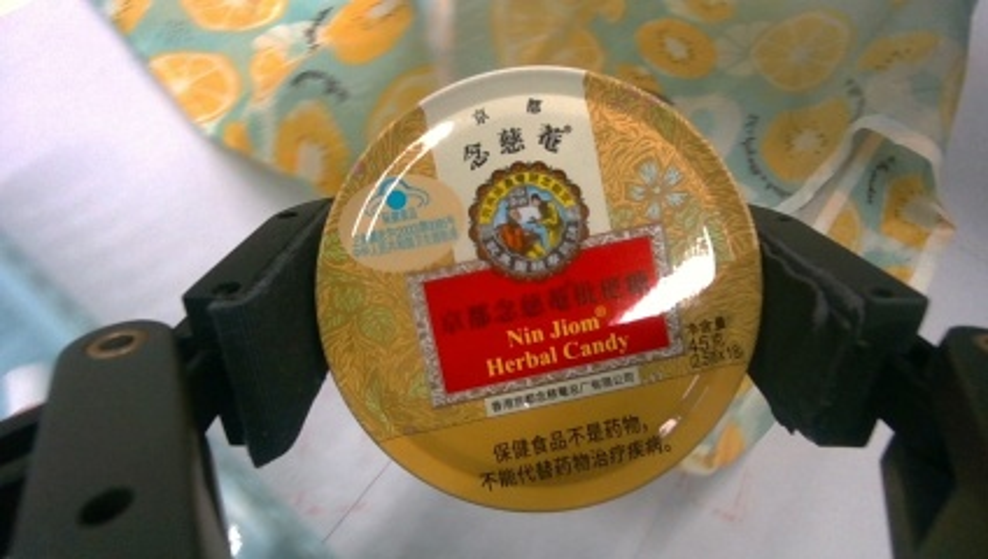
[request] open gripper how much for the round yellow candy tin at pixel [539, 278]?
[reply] 2.5 inches
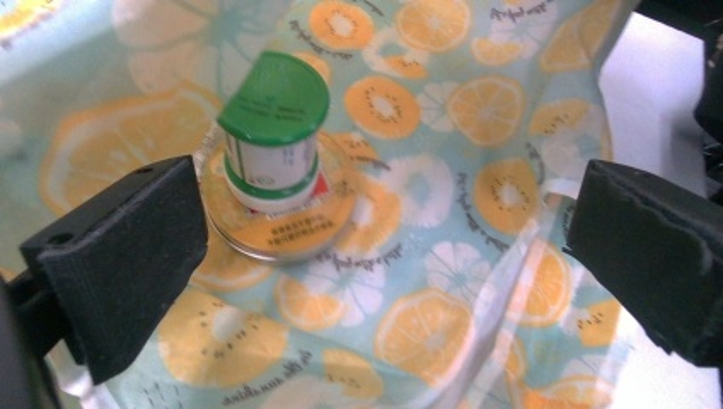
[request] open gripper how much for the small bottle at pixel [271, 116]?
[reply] 1.2 inches
